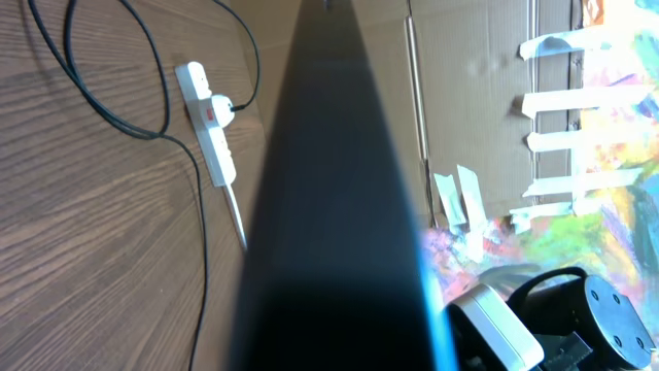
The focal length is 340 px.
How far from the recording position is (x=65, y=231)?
28.6 centimetres

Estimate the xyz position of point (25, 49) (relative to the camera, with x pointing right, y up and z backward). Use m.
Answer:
(-0.258, 0.115, -0.280)

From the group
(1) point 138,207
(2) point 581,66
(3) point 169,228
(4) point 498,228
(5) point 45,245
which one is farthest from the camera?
(4) point 498,228

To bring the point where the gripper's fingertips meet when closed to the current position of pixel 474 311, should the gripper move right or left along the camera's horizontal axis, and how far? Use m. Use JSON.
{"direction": "right", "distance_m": 0.073}

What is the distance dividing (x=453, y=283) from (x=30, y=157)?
1.132 metres

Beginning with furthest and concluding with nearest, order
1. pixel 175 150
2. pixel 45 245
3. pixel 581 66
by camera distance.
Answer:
pixel 581 66 > pixel 175 150 > pixel 45 245

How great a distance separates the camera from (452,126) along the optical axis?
0.956 m

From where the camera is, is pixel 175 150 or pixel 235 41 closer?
pixel 175 150

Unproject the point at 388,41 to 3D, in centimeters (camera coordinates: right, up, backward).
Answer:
(15.5, 38.4, -88.5)

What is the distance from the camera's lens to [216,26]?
0.724 m

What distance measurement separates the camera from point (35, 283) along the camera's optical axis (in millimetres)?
255

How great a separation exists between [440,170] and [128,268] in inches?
33.74

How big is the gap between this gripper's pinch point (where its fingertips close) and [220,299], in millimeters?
492

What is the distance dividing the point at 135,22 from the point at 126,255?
11.93 inches

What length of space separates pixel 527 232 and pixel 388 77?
660 millimetres

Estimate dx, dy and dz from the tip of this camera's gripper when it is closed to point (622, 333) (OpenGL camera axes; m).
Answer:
(0.182, -0.058, -0.111)

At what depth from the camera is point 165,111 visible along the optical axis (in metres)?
0.468

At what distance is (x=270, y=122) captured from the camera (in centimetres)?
96.2

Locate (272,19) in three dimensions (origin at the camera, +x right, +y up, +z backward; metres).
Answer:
(-0.153, 0.442, -0.879)

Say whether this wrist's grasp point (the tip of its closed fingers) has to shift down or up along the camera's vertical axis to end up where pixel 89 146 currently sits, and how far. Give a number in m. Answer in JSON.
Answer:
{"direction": "up", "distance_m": 0.073}

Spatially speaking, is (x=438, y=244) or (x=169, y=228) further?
(x=438, y=244)

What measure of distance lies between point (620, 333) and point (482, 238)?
92.1 cm

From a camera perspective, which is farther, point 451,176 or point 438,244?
point 438,244

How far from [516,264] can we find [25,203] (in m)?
1.218

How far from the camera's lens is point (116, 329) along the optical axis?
322mm

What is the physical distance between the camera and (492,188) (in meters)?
1.014

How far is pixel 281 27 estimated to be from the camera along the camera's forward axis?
88.6 centimetres
